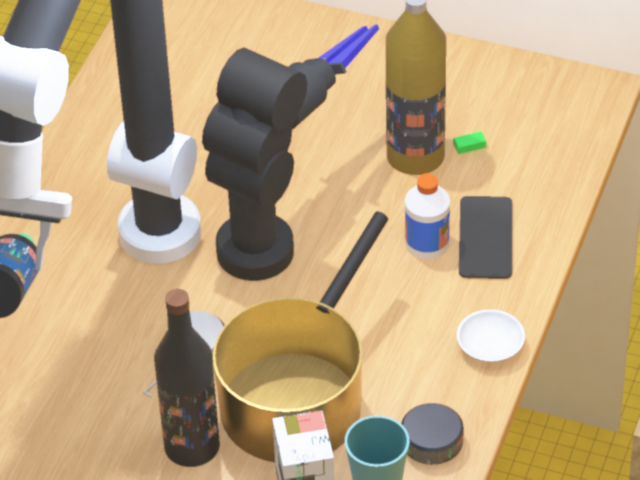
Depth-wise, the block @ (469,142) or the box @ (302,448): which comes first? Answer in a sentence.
Comparing the block @ (469,142) and the box @ (302,448), the smaller distance from the camera belongs to the box.
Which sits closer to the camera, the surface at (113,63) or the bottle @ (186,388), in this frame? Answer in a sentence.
Between the surface at (113,63) and the bottle @ (186,388), the lens is nearest to the bottle @ (186,388).
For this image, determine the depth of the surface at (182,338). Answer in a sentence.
The surface at (182,338) has a depth from the camera of 3.24 m.
